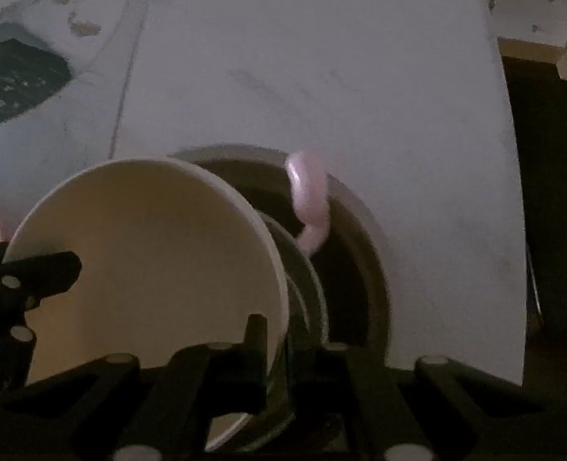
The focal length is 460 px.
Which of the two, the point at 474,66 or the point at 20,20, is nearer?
the point at 474,66

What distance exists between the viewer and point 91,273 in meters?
0.178

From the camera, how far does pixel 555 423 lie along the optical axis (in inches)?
2.36

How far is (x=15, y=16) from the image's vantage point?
0.388 meters

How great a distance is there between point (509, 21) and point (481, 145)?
102.3 centimetres

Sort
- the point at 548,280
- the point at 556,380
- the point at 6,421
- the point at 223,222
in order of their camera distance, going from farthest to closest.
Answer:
the point at 556,380
the point at 548,280
the point at 223,222
the point at 6,421

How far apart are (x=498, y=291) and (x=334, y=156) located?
0.150m

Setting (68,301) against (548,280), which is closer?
(68,301)

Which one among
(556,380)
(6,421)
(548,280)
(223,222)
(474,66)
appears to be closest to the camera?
(6,421)

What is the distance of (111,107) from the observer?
34.5 centimetres

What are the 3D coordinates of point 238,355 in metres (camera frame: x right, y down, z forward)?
(-0.010, 0.028, 0.102)

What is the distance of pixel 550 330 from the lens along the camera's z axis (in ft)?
1.902

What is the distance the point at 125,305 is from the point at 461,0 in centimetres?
37.9

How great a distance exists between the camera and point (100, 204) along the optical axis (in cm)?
16.9

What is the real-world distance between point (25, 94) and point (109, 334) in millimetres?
289

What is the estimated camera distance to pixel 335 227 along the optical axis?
0.838 ft

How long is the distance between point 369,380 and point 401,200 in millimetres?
242

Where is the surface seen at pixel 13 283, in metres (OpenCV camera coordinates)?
(-0.094, 0.019, 0.141)

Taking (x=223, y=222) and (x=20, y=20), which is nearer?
(x=223, y=222)

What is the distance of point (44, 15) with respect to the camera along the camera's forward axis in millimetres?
384

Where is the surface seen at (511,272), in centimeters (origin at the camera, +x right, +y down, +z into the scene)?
(16.0, 3.0, 29.4)

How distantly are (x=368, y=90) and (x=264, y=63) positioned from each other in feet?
0.280

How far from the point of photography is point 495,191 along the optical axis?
311mm
